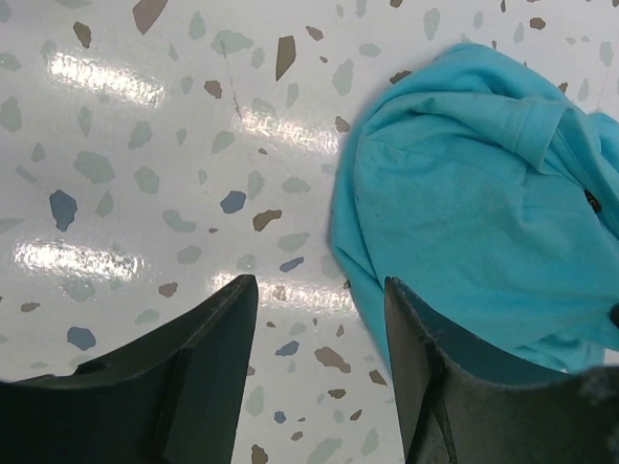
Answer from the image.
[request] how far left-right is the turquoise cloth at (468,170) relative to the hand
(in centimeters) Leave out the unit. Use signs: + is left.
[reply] -8.3
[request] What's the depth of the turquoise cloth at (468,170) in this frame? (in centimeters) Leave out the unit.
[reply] 23.9
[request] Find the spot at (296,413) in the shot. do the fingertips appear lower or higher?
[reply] higher
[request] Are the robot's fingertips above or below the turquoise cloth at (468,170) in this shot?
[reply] below
